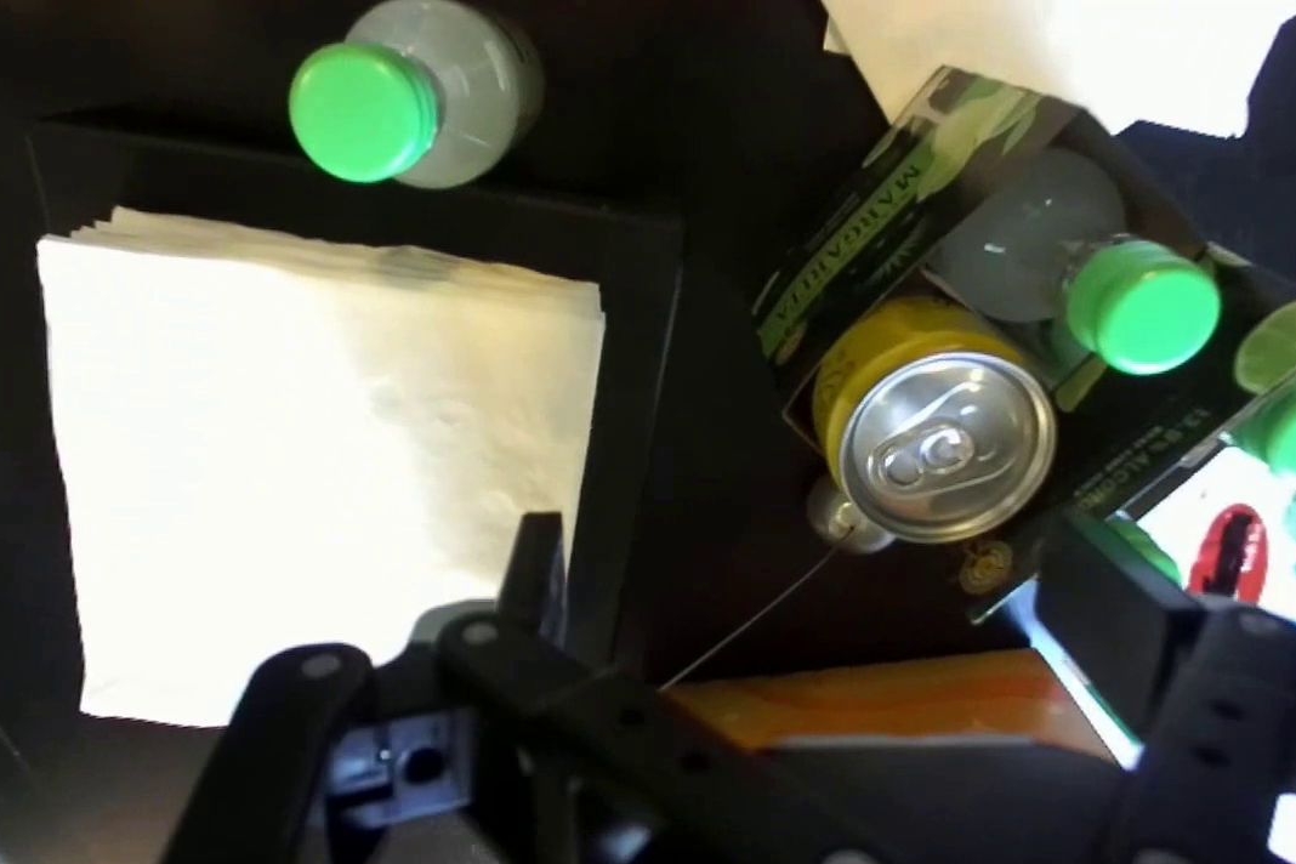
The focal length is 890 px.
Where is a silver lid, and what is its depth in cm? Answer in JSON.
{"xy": [950, 428], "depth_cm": 22.8}
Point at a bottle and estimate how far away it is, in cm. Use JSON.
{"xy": [1134, 319], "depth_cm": 19.4}
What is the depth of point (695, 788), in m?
0.081
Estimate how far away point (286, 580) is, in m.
0.301
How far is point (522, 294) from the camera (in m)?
0.275
